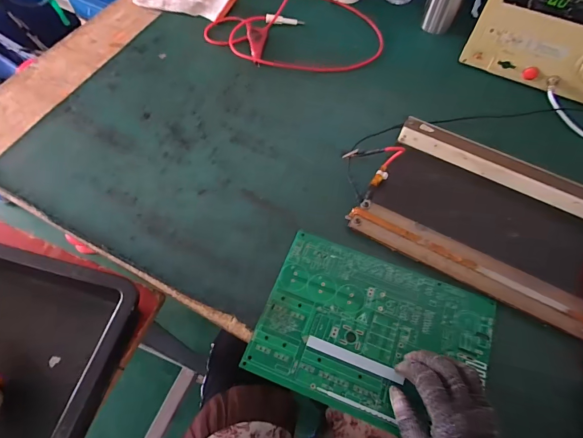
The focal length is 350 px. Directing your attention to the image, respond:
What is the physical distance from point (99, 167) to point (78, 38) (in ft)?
0.97

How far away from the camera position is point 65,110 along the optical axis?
541 millimetres

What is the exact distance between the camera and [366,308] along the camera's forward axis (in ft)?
1.33

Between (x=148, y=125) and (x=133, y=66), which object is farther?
(x=133, y=66)

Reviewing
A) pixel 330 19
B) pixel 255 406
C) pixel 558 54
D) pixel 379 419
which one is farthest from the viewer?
pixel 330 19

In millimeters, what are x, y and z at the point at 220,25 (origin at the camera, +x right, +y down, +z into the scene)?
(-129, -345, 649)

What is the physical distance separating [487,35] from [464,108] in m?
0.11

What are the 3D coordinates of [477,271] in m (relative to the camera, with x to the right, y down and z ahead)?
(0.225, 0.065, 0.417)

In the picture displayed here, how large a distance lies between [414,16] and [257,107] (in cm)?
40.2

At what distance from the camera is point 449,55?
0.65 m

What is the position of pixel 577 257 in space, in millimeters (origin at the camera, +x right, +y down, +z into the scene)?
(366, 51, 444)

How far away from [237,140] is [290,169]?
0.326ft

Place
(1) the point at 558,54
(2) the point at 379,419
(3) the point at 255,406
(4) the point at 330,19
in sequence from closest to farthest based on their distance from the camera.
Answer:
(2) the point at 379,419 → (3) the point at 255,406 → (1) the point at 558,54 → (4) the point at 330,19

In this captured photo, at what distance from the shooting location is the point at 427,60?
0.64 meters

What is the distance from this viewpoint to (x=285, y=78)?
0.58 metres

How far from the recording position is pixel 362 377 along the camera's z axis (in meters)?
0.36

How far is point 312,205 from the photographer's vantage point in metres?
0.47

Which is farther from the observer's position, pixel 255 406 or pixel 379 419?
pixel 255 406

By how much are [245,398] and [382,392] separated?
227mm

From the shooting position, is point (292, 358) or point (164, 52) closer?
point (292, 358)

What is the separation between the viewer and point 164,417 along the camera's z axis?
77.2cm

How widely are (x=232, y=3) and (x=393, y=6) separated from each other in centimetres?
31.9

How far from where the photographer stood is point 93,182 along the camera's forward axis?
0.48 metres
